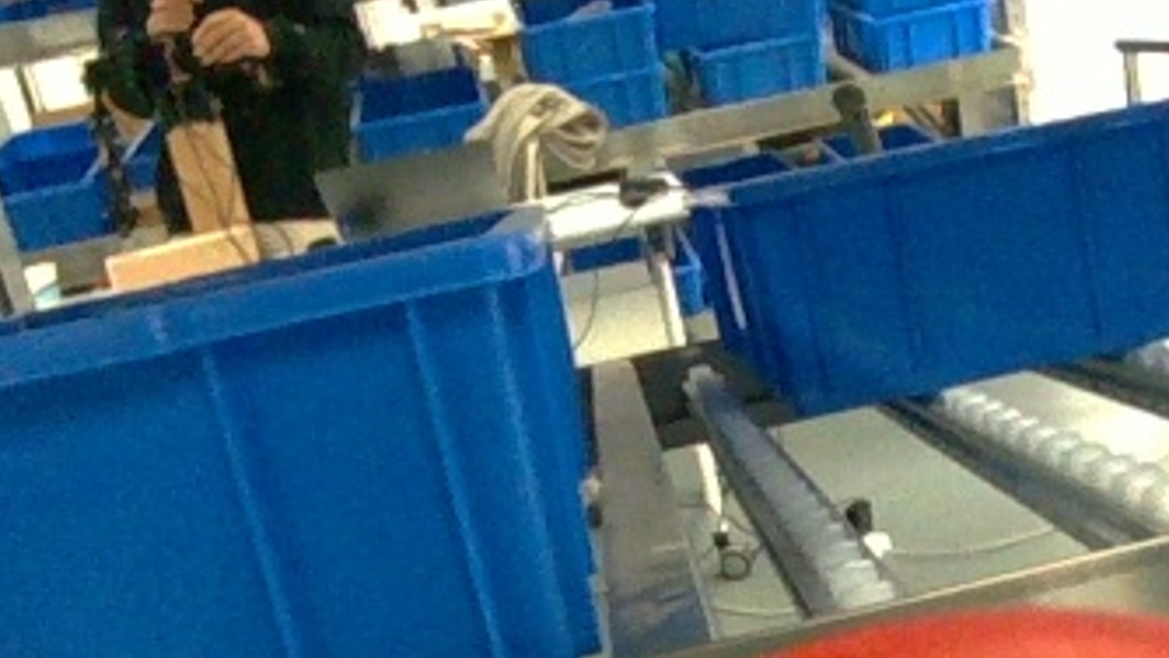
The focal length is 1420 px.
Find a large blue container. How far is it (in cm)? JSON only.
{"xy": [981, 257], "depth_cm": 98.4}
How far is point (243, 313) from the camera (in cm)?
42.4
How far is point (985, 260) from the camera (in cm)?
98.6
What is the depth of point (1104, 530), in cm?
65.4
